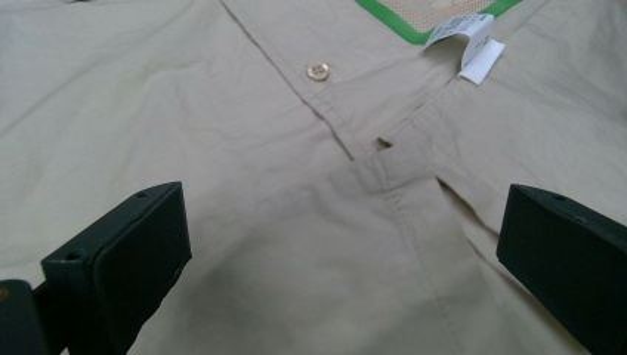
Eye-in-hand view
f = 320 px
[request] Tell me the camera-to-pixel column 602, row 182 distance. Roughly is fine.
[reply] Somewhere near 124 millimeters.
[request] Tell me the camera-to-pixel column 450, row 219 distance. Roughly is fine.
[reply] Somewhere near 116 millimeters.
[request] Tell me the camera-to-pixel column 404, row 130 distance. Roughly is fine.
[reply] Somewhere near 131 millimeters.
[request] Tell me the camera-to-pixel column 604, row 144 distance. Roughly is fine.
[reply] Somewhere near 133 millimeters.
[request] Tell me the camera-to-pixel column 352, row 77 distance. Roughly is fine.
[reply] Somewhere near 149 millimeters.
